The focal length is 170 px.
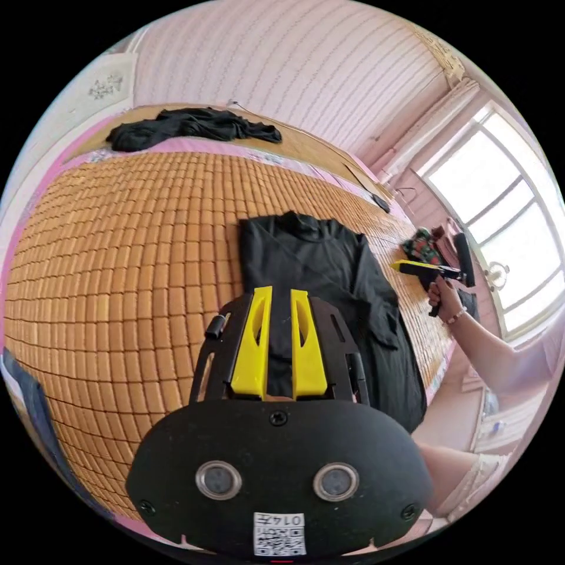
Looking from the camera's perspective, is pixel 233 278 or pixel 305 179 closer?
pixel 233 278

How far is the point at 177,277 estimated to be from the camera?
0.912ft

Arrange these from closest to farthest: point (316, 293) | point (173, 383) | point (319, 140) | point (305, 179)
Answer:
point (173, 383) < point (316, 293) < point (305, 179) < point (319, 140)

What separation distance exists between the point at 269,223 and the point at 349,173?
4.056 ft

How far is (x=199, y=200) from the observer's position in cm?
37.6

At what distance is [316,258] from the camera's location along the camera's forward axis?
0.475m

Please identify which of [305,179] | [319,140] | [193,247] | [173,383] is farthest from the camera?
[319,140]

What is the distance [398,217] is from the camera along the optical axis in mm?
1275

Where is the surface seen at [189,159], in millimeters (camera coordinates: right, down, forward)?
(-352, -468, 432)

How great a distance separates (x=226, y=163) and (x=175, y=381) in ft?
2.247

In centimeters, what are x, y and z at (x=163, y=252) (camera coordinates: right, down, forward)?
(-25.2, -7.3, 28.2)

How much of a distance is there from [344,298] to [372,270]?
0.229 metres

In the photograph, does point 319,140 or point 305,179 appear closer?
point 305,179

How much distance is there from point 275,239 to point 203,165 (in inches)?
15.99

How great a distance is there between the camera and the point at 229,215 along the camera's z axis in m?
0.397

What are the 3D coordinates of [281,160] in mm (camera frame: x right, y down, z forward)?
(-24, -644, 699)

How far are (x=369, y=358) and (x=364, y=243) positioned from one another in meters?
0.440

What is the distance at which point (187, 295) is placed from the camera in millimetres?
274

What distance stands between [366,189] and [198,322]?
149.8 cm

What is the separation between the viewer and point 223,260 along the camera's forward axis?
33.8cm

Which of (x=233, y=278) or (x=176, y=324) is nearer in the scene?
(x=176, y=324)

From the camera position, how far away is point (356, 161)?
161.0 cm

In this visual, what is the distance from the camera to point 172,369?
21.2cm
